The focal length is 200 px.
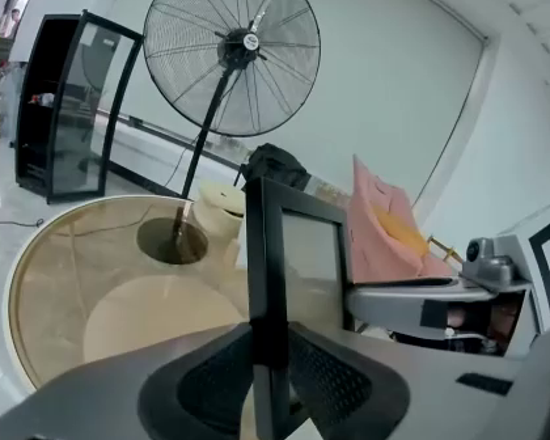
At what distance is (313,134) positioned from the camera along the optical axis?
1.391m

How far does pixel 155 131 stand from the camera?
5.015 feet

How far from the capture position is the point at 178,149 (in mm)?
1425

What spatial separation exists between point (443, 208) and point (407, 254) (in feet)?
3.019

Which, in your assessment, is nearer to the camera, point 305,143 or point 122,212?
point 122,212

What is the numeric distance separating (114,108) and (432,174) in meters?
2.265

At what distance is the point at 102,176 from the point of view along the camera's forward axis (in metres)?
1.024

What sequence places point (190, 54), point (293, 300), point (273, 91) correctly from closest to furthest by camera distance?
point (293, 300), point (190, 54), point (273, 91)

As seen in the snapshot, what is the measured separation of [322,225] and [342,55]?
5.410 ft

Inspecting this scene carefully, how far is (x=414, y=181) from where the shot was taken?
1.394 m

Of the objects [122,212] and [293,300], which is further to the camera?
[122,212]

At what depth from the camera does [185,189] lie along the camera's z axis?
0.985m

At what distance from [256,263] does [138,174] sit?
176.8 centimetres

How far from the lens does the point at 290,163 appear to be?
1.339 metres

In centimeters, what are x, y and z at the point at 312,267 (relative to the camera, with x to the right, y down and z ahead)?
(2.6, 3.3, 13.2)

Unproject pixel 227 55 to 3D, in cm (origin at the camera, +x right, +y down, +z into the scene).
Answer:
(-19.3, -68.4, 67.4)

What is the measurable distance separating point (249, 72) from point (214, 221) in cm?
72.7

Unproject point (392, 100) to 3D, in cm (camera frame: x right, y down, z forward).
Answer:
(87.0, -89.7, 122.9)

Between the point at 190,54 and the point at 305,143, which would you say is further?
the point at 305,143

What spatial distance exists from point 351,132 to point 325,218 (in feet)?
4.805

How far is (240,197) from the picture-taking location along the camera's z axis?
0.581 meters

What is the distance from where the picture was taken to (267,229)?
112 millimetres

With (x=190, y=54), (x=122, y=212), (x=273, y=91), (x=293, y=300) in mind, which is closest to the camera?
(x=293, y=300)
